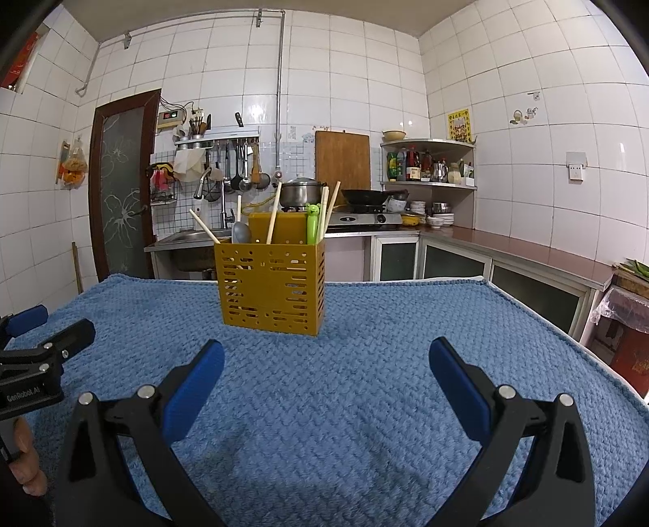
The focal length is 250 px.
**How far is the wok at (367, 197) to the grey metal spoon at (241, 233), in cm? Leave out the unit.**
122.5

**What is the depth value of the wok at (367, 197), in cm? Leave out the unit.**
147.5

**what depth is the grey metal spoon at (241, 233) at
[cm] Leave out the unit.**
37.4

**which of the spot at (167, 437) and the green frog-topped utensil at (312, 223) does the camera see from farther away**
green frog-topped utensil at (312, 223)

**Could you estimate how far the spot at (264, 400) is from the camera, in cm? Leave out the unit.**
22.1

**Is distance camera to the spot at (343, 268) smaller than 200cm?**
yes

